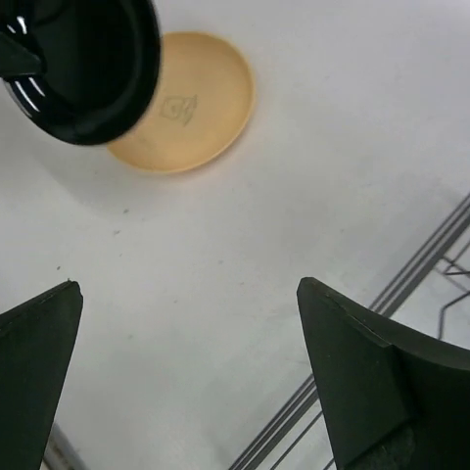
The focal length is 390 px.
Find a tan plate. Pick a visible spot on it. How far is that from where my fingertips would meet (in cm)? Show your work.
Where the fingertips would meet: at (189, 287), depth ~ 14.9 cm
Tan plate: at (201, 97), depth ~ 48.5 cm
Forward = object depth - fingertip depth = 48.5 - 14.9 = 33.6 cm
Right of the fingertips ~ 0.3 cm
Down from the fingertips ~ -19.5 cm
Straight-line distance = sqrt(forward**2 + right**2 + down**2) = sqrt(33.6**2 + 0.3**2 + (-19.5)**2) = 38.8 cm
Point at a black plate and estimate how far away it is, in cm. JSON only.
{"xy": [92, 69], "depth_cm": 30.8}
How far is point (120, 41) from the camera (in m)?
0.294
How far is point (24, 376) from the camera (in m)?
0.102
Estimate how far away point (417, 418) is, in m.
0.066
